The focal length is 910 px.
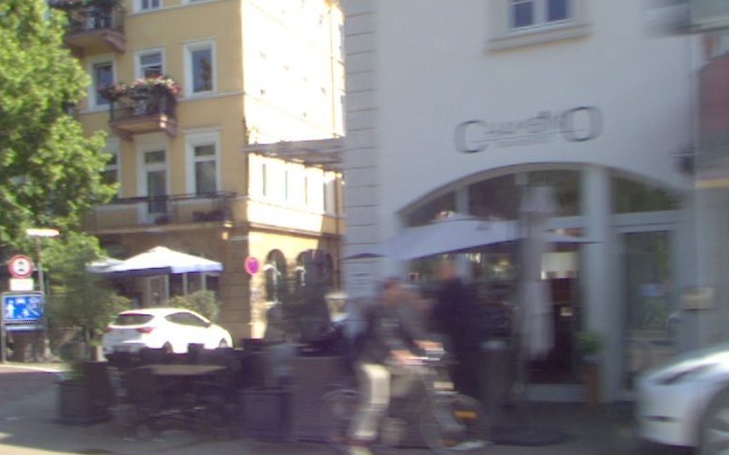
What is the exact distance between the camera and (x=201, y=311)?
94.9 ft

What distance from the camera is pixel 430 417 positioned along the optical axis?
8658 millimetres

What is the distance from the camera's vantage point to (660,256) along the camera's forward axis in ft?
44.6

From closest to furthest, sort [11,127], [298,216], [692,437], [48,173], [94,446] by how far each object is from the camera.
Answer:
[692,437] → [94,446] → [11,127] → [48,173] → [298,216]

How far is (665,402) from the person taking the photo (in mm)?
7987

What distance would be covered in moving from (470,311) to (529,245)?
968mm

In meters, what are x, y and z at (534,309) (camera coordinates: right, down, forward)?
(1.77, 0.83, 9.68)

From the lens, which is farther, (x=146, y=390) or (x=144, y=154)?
(x=144, y=154)

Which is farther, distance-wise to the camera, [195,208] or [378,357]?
[195,208]

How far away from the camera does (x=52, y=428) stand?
11.4 meters

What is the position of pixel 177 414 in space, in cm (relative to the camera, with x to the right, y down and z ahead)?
(-270, 257, 1277)

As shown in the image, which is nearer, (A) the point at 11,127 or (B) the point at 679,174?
(B) the point at 679,174

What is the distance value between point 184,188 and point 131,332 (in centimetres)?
1067

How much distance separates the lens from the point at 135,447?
1016 cm

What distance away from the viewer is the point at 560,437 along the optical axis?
31.6ft

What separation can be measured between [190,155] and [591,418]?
2349 cm

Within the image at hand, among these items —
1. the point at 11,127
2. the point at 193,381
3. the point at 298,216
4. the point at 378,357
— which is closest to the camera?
the point at 378,357

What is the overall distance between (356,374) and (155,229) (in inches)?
963

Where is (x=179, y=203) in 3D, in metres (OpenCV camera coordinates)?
(-6.68, -0.82, 32.62)

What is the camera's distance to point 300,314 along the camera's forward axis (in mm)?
10572

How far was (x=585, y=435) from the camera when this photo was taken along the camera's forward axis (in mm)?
10008

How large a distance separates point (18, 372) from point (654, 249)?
46.3 ft

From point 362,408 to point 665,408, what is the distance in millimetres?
2836
